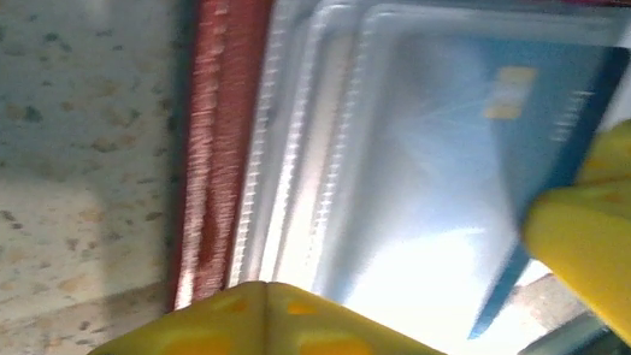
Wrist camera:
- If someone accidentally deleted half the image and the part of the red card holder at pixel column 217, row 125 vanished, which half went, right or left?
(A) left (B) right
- (A)
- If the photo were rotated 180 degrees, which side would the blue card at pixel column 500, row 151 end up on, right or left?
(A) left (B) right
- (A)
